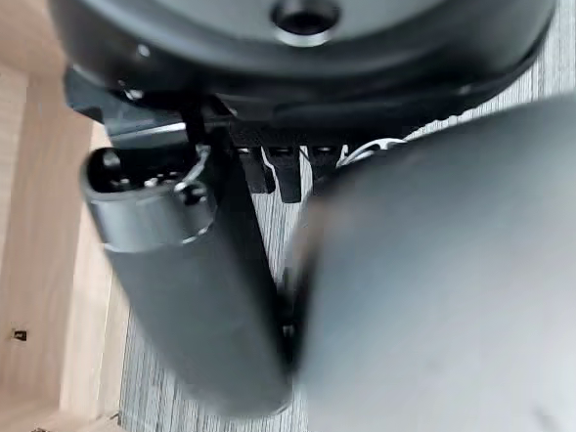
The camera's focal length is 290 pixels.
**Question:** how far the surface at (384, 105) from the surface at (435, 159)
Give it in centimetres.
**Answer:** Straight line: 1.5 centimetres.

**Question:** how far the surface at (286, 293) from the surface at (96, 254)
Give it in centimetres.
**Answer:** Straight line: 67.5 centimetres.

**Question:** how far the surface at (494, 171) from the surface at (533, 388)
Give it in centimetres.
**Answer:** Straight line: 3.8 centimetres.

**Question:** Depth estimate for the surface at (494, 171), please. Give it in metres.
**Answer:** Looks like 0.053 metres.

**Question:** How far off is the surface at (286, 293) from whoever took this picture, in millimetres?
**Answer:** 84 millimetres.

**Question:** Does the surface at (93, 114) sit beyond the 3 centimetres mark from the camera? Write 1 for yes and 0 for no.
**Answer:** 1

